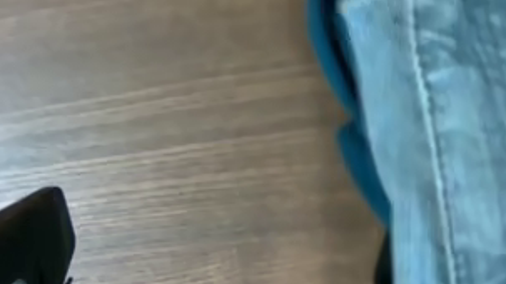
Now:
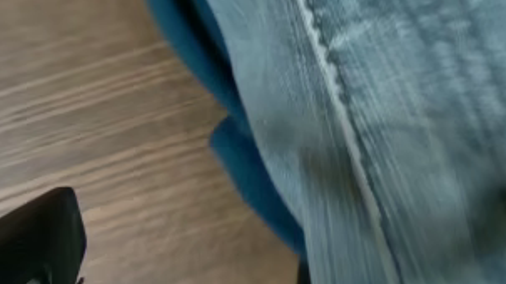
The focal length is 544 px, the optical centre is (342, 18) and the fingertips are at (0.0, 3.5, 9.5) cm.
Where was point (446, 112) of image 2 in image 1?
[495, 130]
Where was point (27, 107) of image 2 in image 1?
[220, 92]
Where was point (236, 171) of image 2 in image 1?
[350, 160]
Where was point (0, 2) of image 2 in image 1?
[213, 22]
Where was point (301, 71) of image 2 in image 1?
[406, 91]
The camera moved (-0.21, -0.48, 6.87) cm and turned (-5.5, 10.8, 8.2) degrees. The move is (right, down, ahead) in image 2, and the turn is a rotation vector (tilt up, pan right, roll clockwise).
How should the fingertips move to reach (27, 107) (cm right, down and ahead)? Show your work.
Same point in image 1: (220, 92)
Lens distortion: small
With the camera's turn undone = (220, 92) rotated by (5.5, -10.8, -8.2) degrees = (117, 67)
Shift in x = 117 - 27 = 90 px
Pixels from centre = 117 - 342 = -225 px
Depth = (focal length · move right - pixels from centre · move ahead) / shift = (544 · (-0.21) - (-225) · 6.87) / 90 = (-114.24 - (-1545.75)) / 90 = 1431.51 / 90 = 15.9 cm
Right of the camera ≈ -9.3 cm
Down from the camera ≈ 2.7 cm
From the fingertips = (right, down, depth) - fingertips = (-9.3, 2.7, 15.9) - (0.0, 3.5, 9.5) = (-9.3, -0.8, 6.4) cm
If I closed now, would that point be between the fingertips? no
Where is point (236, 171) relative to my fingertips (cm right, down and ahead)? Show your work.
Same point in image 1: (350, 160)
Lens distortion: small
With the camera's turn undone = (350, 160) rotated by (5.5, -10.8, -8.2) degrees = (264, 112)
Shift in y = 112 - 171 = -59 px
Pixels from centre = 112 - 18 = 94 px
Depth = (focal length · move down - pixels from centre · move ahead) / shift = (544 · (-0.48) - 94 · 6.87) / (-59) = (-261.12 - 645.78) / (-59) = -906.9 / (-59) = 15.4 cm
Right of the camera = (x - centre x) · depth / focal length = (236 - 342) · 15.4 / 544 = -3.0 cm
Down from the camera = (y - centre y) · depth / focal length = (171 - 18) · 15.4 / 544 = 4.3 cm
From the fingertips = (right, down, depth) - fingertips = (-3.0, 4.3, 15.4) - (0.0, 3.5, 9.5) = (-3.0, 0.8, 5.9) cm
If I closed now, would that point be between the fingertips? no
